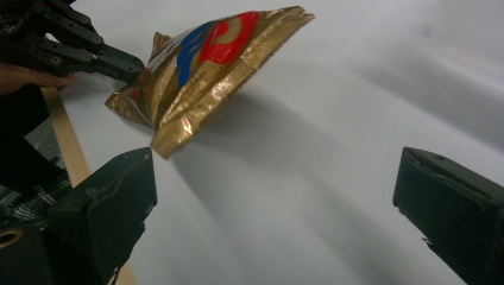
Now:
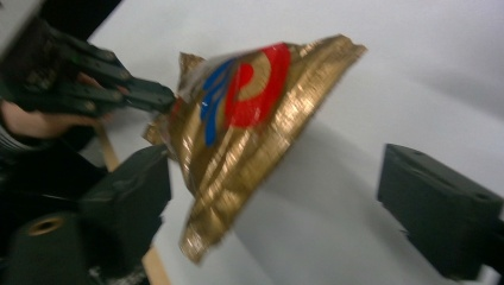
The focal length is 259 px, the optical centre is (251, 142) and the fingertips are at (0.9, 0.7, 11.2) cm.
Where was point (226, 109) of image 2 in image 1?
[201, 56]
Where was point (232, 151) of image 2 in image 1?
[203, 79]
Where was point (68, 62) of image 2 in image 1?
[40, 15]
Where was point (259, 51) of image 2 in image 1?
[233, 16]
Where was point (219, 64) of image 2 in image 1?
[198, 26]
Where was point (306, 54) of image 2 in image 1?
[270, 16]
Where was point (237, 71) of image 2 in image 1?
[215, 28]
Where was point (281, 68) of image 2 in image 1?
[250, 24]
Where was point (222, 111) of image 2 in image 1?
[196, 59]
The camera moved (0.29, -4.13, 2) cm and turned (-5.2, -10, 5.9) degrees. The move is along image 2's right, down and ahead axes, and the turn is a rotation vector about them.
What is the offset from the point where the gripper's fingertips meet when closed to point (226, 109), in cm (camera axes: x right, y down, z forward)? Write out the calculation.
In image 1: (201, 56)
Lens distortion: small
Without the rotation = (201, 56) rotated by (5.2, 10, -5.9) degrees = (236, 35)
Shift in y = 35 - 109 = -74 px
Pixels from centre = 35 - 142 = -107 px
Depth = (focal length * move down - pixels from centre * move ahead) / shift = (259 * (-4.13) - (-107) * 2) / (-74) = (-1069.67 - (-214)) / (-74) = -855.67 / (-74) = 11.6 cm
Right of the camera = (x - centre x) * depth / focal length = (226 - 251) * 11.6 / 259 = -1.1 cm
Down from the camera = (y - centre y) * depth / focal length = (109 - 142) * 11.6 / 259 = -1.5 cm
From the fingertips = (right, down, depth) - fingertips = (-1.1, -1.5, 11.6) - (0.9, 0.7, 11.2) = (-2.0, -2.2, 0.4) cm
If I closed now, would that point be between the fingertips? no
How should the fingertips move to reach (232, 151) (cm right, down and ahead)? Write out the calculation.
In image 1: (203, 79)
Lens distortion: small
Without the rotation = (203, 79) rotated by (5.2, 10, -5.9) degrees = (241, 58)
Shift in y = 58 - 151 = -93 px
Pixels from centre = 58 - 142 = -84 px
Depth = (focal length * move down - pixels from centre * move ahead) / shift = (259 * (-4.13) - (-84) * 2) / (-93) = (-1069.67 - (-168)) / (-93) = -901.67 / (-93) = 9.7 cm
Right of the camera = (x - centre x) * depth / focal length = (232 - 251) * 9.7 / 259 = -0.7 cm
Down from the camera = (y - centre y) * depth / focal length = (151 - 142) * 9.7 / 259 = 0.3 cm
From the fingertips = (right, down, depth) - fingertips = (-0.7, 0.3, 9.7) - (0.9, 0.7, 11.2) = (-1.6, -0.4, -1.5) cm
If I closed now, would that point be between the fingertips? yes
